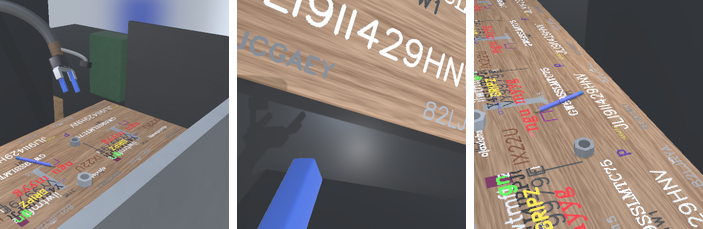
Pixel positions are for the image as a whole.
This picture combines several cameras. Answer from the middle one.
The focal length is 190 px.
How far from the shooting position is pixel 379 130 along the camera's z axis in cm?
96.5

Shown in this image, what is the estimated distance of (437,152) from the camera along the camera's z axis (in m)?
1.026

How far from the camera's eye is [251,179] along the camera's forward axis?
89.6 centimetres

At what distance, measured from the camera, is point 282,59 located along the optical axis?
0.159m

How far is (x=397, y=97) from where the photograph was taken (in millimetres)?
175

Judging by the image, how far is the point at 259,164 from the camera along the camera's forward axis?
896 millimetres

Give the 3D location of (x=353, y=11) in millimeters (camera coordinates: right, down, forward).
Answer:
(3, -89, 165)

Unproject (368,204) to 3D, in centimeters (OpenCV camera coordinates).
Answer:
(7.6, 36.5, 76.5)

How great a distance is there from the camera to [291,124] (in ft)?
2.964

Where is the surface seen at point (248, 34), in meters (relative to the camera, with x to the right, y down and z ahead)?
(-0.072, -0.058, 0.155)

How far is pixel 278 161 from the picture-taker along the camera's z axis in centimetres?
90.6

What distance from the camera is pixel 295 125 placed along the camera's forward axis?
90.7cm
